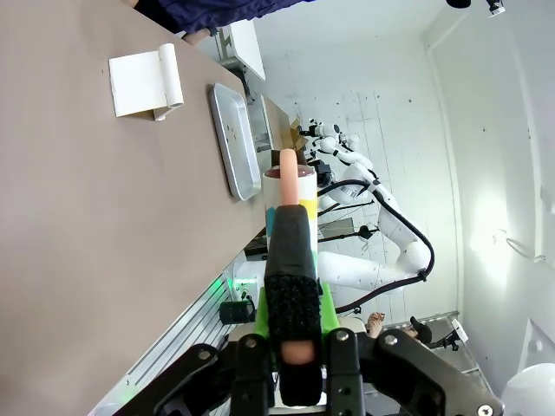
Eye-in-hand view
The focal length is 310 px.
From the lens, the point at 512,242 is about 93.0 inches away.
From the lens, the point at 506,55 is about 67.0 inches away.
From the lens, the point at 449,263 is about 153.4 inches away.
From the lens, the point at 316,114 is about 155.0 inches away.
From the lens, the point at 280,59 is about 151.2 inches away.
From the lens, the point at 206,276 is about 26.2 inches away.
